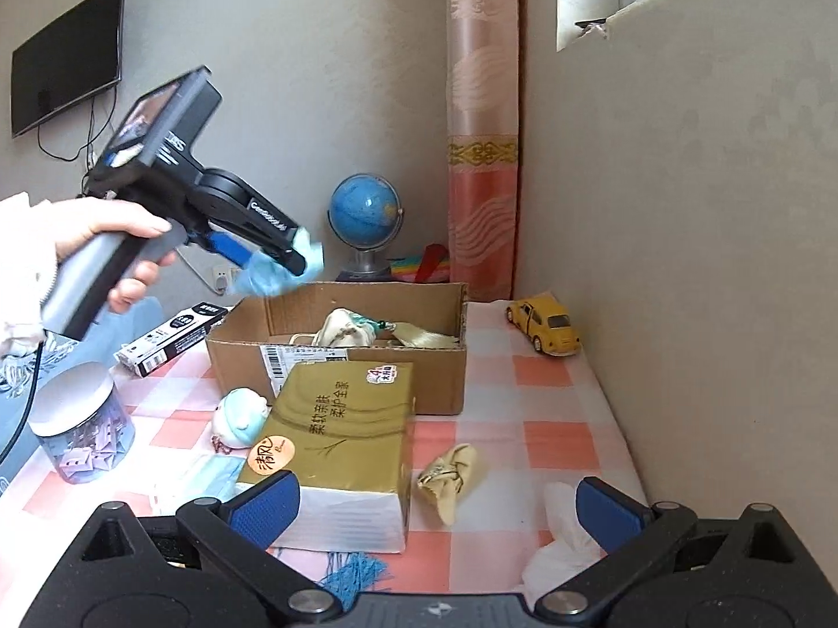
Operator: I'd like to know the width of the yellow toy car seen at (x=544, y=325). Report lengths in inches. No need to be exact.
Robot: 2 in.
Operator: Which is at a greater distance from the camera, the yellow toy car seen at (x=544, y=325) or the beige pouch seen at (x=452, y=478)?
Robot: The yellow toy car.
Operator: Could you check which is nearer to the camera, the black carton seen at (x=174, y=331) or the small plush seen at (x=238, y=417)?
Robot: The small plush.
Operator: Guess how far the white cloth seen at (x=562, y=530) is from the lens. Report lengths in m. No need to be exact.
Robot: 0.23 m.
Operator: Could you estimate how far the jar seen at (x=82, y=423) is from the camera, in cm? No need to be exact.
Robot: 26 cm.
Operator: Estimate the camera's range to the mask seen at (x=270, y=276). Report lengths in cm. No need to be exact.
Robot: 32 cm.
